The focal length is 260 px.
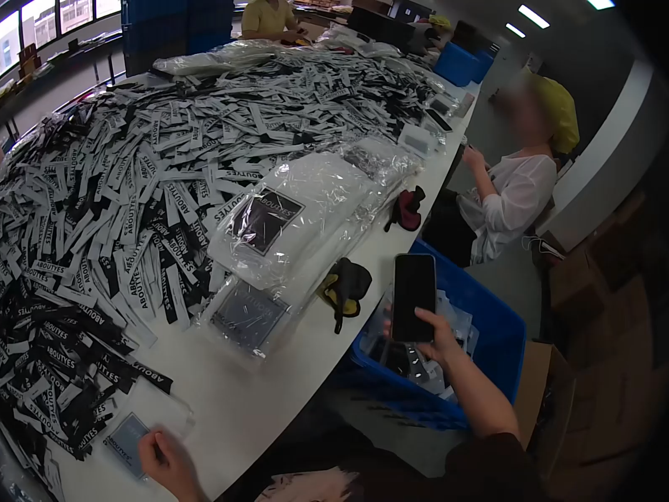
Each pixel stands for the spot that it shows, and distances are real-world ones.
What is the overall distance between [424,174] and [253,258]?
0.673 meters

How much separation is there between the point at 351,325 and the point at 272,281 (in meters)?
0.189

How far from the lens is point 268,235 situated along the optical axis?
35.7cm

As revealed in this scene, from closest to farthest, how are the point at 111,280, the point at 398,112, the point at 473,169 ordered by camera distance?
the point at 111,280 < the point at 473,169 < the point at 398,112

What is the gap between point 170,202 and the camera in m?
0.420

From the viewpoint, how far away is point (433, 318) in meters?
0.391

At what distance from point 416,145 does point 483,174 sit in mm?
254

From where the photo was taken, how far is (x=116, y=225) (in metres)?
0.381

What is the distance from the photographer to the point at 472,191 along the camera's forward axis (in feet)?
2.790

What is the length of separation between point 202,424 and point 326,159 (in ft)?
1.620

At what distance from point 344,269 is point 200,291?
0.834ft

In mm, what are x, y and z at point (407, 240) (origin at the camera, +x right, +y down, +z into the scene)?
(181, -25, 615)

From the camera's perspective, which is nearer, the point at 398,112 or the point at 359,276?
the point at 359,276

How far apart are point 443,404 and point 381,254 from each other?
1.546 feet

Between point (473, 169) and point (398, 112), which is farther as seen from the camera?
point (398, 112)

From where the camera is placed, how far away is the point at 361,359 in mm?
544

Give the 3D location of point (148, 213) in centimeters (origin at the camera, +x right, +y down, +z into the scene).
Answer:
(-37.5, -7.7, 41.7)

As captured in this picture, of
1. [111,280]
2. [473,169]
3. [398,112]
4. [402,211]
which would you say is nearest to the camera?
[111,280]

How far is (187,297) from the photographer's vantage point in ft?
1.240

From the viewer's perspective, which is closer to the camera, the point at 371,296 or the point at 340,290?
the point at 340,290

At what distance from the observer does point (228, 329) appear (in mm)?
352

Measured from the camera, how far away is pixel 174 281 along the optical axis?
0.377 m

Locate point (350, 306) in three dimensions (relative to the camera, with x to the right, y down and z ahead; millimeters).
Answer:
(31, 101, 460)
